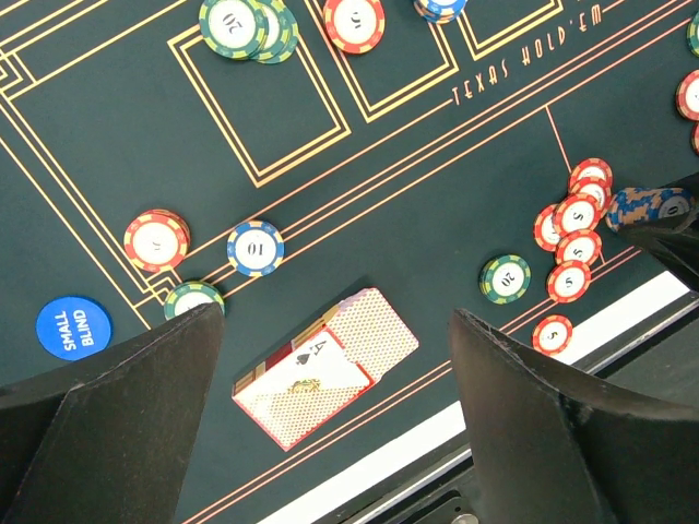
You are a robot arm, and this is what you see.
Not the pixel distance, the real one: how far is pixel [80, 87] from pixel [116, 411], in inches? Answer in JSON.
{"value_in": 10.4}
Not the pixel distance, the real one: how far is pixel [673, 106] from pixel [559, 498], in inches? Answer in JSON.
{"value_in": 15.9}
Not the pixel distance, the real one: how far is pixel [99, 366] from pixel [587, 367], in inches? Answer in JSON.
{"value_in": 17.0}
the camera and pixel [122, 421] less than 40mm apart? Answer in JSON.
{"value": false}
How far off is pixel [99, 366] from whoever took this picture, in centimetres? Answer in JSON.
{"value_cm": 9.0}
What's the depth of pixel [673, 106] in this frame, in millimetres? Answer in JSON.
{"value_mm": 351}
